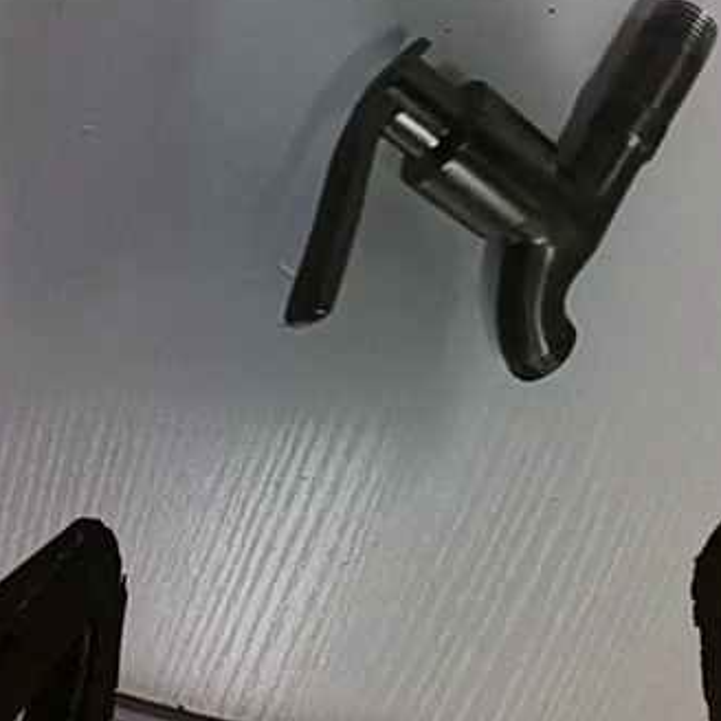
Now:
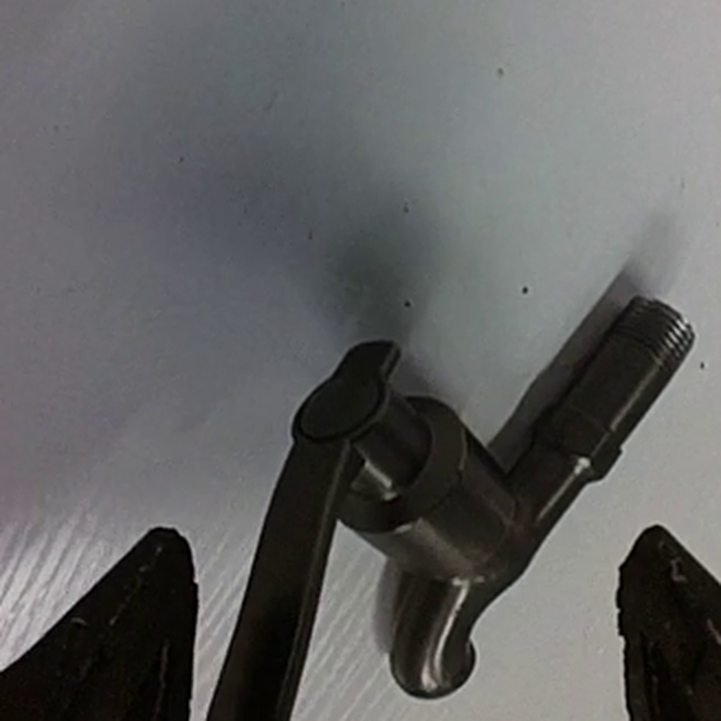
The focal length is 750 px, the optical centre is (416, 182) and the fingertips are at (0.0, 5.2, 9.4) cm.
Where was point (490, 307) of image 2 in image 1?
[523, 26]
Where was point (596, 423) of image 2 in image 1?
[636, 100]
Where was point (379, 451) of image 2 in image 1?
[419, 114]
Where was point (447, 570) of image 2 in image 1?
[511, 224]
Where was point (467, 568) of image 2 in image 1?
[521, 217]
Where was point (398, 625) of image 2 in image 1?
[497, 305]
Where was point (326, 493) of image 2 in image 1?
[361, 135]
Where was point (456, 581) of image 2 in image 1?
[533, 241]
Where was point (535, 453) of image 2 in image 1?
[588, 138]
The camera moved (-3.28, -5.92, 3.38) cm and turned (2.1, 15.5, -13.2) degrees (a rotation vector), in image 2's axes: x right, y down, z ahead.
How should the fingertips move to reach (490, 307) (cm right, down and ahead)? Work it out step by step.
Match in image 1: (523, 26)
Lens distortion: small
With the camera's turn undone = (523, 26) rotated by (-2.1, -15.5, 13.2) degrees = (350, 60)
Shift in y = 60 - 307 = -247 px
Pixels from centre = 60 - 182 = -122 px
Depth = (focal length · move down - pixels from centre · move ahead) / shift = (750 · (-5.92) - (-122) · 3.38) / (-247) = (-4440 - (-412.36)) / (-247) = -4027.64 / (-247) = 16.3 cm
Right of the camera = (x - centre x) · depth / focal length = (490 - 416) · 16.3 / 750 = 1.6 cm
Down from the camera = (y - centre y) · depth / focal length = (307 - 182) · 16.3 / 750 = 2.7 cm
From the fingertips = (right, down, depth) - fingertips = (1.6, 2.7, 16.3) - (0.0, 5.2, 9.4) = (1.6, -2.5, 6.9) cm
Between the fingers? no
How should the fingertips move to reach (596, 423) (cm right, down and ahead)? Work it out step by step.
Match in image 1: (636, 100)
Lens distortion: noticeable, but triangulation still works here
With the camera's turn undone = (636, 100) rotated by (-2.1, -15.5, 13.2) degrees = (438, 158)
Shift in y = 158 - 423 = -265 px
Pixels from centre = 158 - 182 = -24 px
Depth = (focal length · move down - pixels from centre · move ahead) / shift = (750 · (-5.92) - (-24) · 3.38) / (-265) = (-4440 - (-81.12)) / (-265) = -4358.88 / (-265) = 16.4 cm
Right of the camera ≈ 4.2 cm
Down from the camera ≈ 5.6 cm
From the fingertips = (right, down, depth) - fingertips = (4.2, 5.6, 16.4) - (0.0, 5.2, 9.4) = (4.2, 0.4, 7.0) cm
Between the fingers? no
